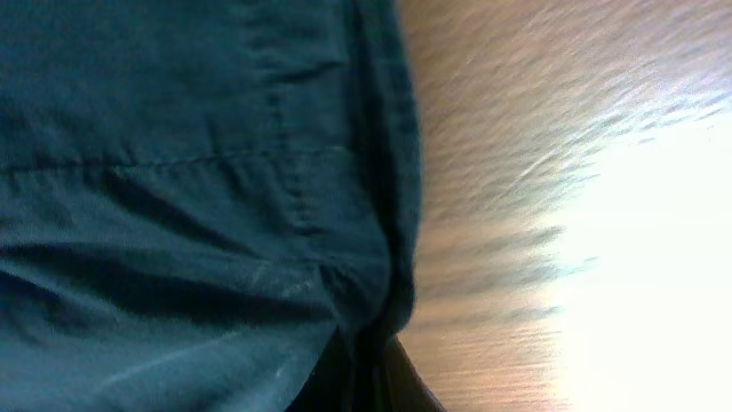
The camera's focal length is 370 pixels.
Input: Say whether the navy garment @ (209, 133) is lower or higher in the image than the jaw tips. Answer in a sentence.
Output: The navy garment @ (209, 133) is higher in the image.
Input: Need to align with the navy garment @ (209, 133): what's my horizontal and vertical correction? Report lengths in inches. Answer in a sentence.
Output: You'd go 1.3 inches to the left and 2.0 inches up.
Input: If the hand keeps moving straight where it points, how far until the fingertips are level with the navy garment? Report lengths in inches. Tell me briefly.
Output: Looks like 0.3 inches.
